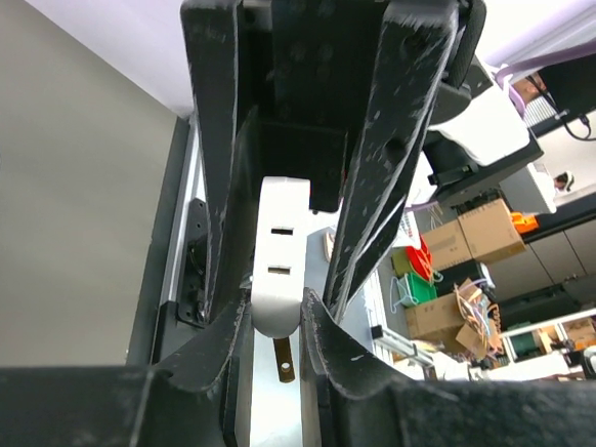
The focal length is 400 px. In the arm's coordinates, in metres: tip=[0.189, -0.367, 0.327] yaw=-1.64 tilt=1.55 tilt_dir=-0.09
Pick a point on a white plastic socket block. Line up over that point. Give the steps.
White plastic socket block: at (283, 220)
Where the gripper would land: (5, 435)
Offset right in the picture: about -0.020 m, after correcting for the viewing angle (in raw pixels, the point is right of the landing spot)
Offset up in the picture: about 0.012 m
Picture right, in the arm's axes = (cos(yaw), sin(yaw)) = (cos(-1.64), sin(-1.64)) = (-0.069, -0.998)
Picture up, in the arm's axes = (-sin(yaw), cos(yaw)) = (0.998, -0.069)
Move = offset right * picture right + offset up * picture up = -0.020 * (-0.069, -0.998) + 0.012 * (0.998, -0.069) = (0.013, 0.019) m
Goal = tip + move = (0.189, -0.367) + (0.013, 0.019) = (0.202, -0.348) m
Length of the move = sqrt(0.013^2 + 0.019^2) = 0.023 m
Lined up before moving (within 0.02 m)? 0.023 >= 0.02, so no
